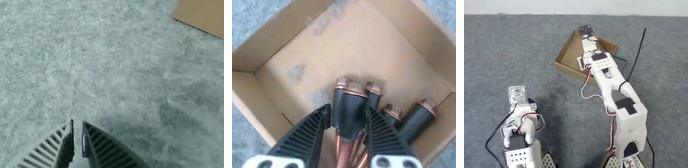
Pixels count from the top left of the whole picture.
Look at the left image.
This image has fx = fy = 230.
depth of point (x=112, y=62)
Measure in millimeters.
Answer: 191 mm
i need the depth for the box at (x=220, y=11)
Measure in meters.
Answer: 0.192 m
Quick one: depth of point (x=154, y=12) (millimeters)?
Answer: 211 mm
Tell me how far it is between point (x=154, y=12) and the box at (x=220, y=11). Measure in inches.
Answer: 2.1 in
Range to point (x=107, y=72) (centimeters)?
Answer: 18.7 cm
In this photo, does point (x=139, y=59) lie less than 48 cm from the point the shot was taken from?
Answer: Yes
